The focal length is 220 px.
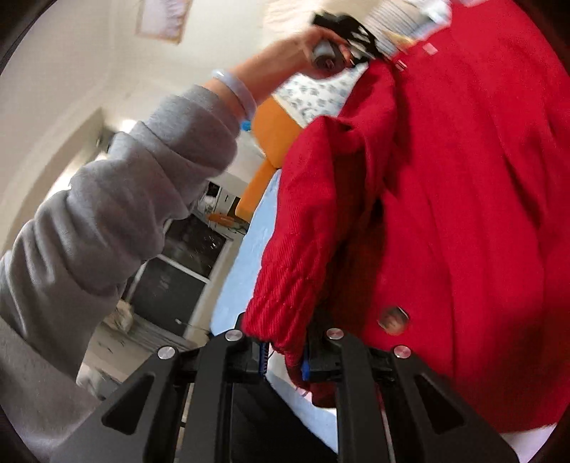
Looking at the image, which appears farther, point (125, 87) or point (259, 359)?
point (125, 87)

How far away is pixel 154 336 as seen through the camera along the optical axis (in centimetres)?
217.0

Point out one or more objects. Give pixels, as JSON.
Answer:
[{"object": "red sleeve", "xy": [285, 285]}, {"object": "jacket", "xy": [463, 213]}]

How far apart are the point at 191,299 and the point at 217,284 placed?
41.6 centimetres

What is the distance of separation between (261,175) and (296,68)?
1201 millimetres

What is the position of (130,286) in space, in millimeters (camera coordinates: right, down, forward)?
(-2056, 638, 2321)

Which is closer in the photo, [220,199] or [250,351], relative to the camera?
[250,351]

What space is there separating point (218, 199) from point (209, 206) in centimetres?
26.6

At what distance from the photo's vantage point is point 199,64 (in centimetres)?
124.3

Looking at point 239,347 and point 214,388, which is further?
point 239,347

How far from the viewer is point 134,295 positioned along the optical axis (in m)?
2.32

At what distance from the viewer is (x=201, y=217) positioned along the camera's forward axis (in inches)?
118.12

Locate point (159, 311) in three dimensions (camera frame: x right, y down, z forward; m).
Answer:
(-1.639, 0.947, 2.406)

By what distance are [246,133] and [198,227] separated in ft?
5.96

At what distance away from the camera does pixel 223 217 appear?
91.48 inches

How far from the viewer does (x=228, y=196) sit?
2.01m

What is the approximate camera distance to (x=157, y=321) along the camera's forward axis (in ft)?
7.70

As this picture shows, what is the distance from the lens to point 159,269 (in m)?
2.58
